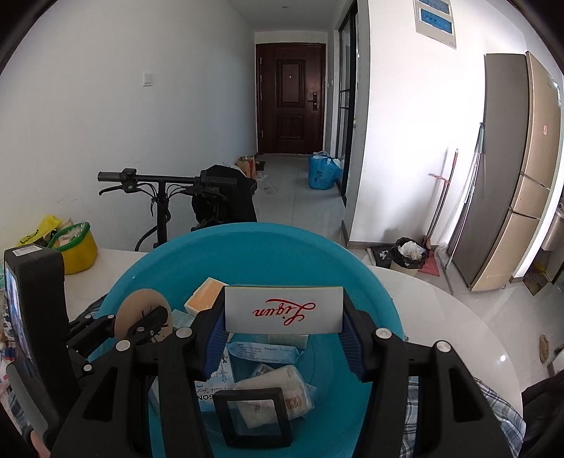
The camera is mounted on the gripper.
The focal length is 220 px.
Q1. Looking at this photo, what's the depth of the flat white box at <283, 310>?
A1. 9.8 centimeters

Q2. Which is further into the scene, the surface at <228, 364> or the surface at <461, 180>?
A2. The surface at <461, 180>

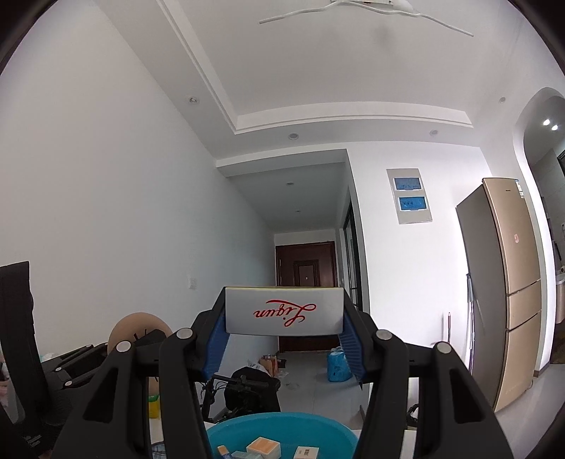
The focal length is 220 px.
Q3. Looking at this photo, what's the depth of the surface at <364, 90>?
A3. 139.4 centimeters

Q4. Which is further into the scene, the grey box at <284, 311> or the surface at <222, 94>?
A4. The surface at <222, 94>

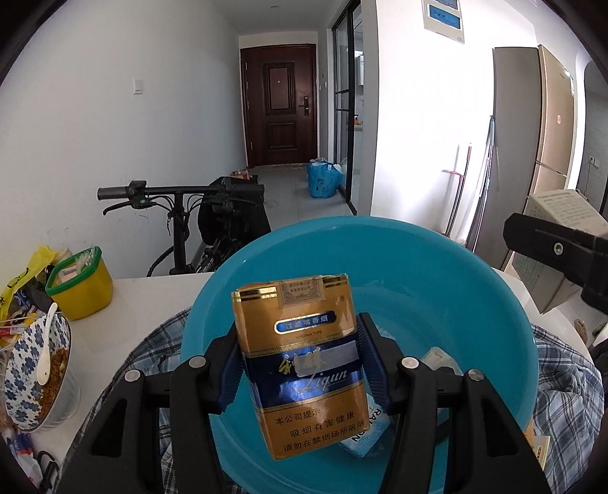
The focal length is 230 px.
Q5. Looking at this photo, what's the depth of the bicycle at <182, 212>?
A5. 57.4 centimeters

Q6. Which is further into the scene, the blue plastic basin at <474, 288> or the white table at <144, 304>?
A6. The white table

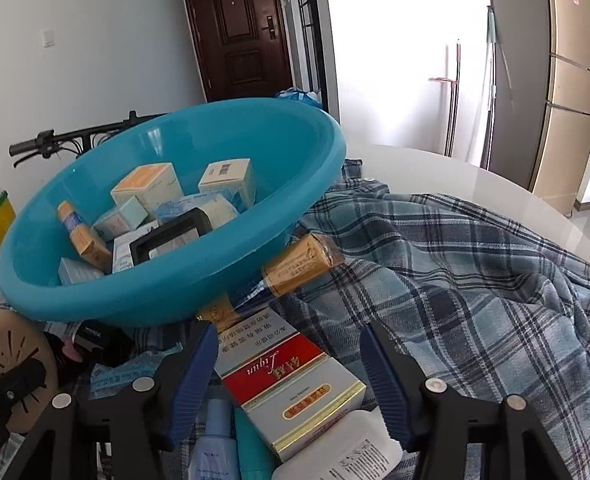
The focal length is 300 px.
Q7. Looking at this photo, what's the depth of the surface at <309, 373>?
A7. 14.2 centimeters

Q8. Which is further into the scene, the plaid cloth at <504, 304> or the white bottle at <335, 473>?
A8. The plaid cloth

